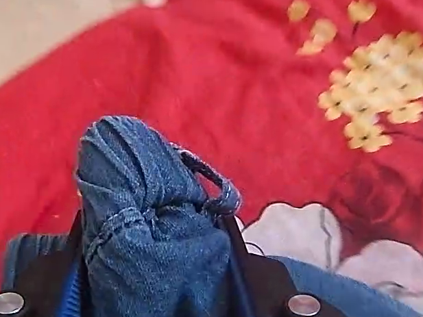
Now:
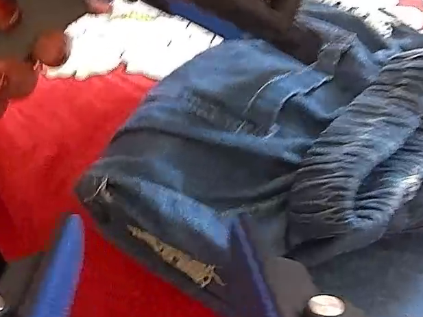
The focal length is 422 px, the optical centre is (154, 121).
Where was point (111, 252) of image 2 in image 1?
out of view
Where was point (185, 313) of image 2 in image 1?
out of view
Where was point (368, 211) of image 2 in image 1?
out of view
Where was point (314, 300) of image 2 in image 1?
on the gripper
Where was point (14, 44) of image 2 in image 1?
out of view
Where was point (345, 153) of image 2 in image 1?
out of view
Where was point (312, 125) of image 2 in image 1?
out of view
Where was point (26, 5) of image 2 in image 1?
out of view
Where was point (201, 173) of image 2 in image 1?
out of view
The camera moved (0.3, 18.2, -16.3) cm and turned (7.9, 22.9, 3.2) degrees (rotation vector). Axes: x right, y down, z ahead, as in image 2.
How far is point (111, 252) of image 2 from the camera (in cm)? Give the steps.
Match in image 1: out of view, so can't triangulate
Estimated depth ≈ 20.3 cm
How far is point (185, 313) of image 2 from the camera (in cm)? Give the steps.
Match in image 1: out of view, so can't triangulate
Estimated depth ≈ 17.9 cm
